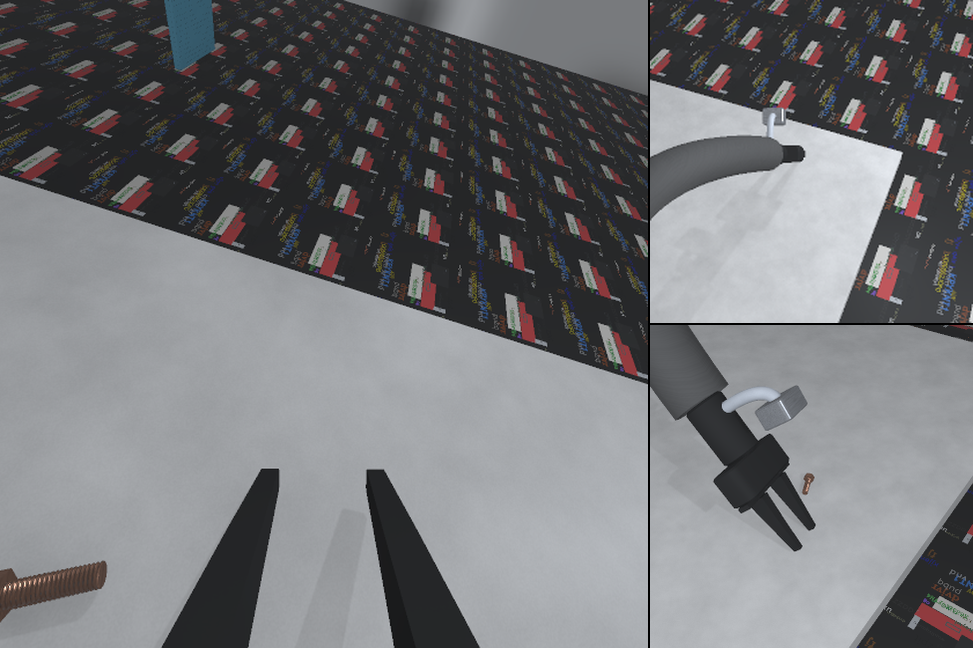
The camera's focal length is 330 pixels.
Q1. For this photo, is the point at <392, 101> or the bolt at <49, 585> closer to the camera?
a. the point at <392, 101>
b. the bolt at <49, 585>
A1. b

Q2. Quick one: depth of the point at <466, 369>?
a. 19.1 cm
b. 9.2 cm
c. 39.7 cm
d. 82.3 cm
A2. a

Q3. Depth of the point at <301, 157> from the viewer?
a. 154.6 cm
b. 76.5 cm
c. 37.9 cm
d. 312.4 cm
A3. a

Q4. Depth to the point at <228, 166>, please.
a. 34.7 cm
b. 140.6 cm
c. 69.8 cm
d. 283.3 cm
A4. b

Q5. Tell me which of the point at <402, 271> and the point at <300, 400> is more distant from the lens.
a. the point at <300, 400>
b. the point at <402, 271>
A5. b

Q6. I'm wondering how far the point at <392, 101> is from the bolt at <49, 585>.
a. 253.0 cm
b. 151.7 cm
c. 422.2 cm
A6. a

